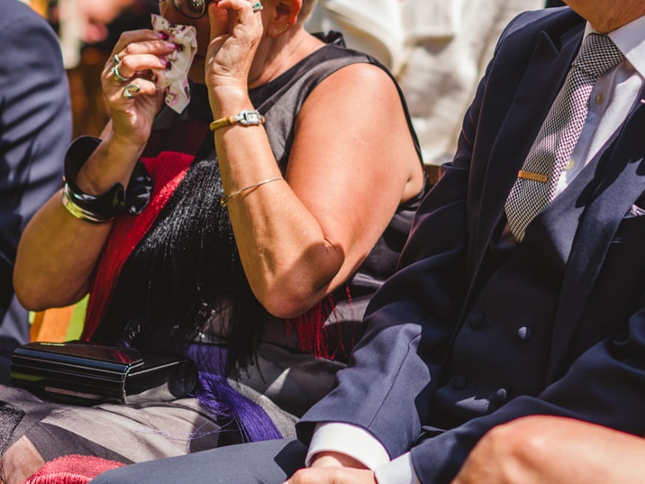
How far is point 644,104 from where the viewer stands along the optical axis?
245 cm

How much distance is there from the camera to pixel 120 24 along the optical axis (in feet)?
20.3

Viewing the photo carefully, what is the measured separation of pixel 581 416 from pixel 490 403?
21 centimetres

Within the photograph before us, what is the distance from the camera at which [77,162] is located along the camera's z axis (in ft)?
9.68

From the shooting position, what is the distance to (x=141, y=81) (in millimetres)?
2838

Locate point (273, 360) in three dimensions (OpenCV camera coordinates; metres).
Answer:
(-0.10, 0.24, 2.86)

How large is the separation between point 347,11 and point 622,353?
2.40 meters

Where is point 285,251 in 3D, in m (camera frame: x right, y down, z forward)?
(-0.07, 0.02, 2.65)

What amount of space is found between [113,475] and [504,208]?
87 centimetres

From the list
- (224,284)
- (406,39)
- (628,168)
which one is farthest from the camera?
(406,39)

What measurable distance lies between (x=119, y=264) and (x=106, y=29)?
3480mm

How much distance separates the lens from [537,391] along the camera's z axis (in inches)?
96.0

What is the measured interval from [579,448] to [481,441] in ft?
0.47

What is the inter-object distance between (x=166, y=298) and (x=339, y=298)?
37 centimetres

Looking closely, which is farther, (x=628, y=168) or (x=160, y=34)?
(x=160, y=34)

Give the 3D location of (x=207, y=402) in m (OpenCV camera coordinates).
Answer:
(-0.23, 0.32, 2.82)

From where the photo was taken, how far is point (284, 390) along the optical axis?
2826 mm

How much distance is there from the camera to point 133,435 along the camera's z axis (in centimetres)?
270

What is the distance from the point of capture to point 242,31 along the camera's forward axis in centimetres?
278

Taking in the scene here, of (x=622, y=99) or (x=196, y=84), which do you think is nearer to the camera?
(x=622, y=99)

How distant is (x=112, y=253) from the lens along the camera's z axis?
299cm

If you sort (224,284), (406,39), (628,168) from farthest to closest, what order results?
(406,39) > (224,284) > (628,168)

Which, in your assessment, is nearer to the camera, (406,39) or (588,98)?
(588,98)
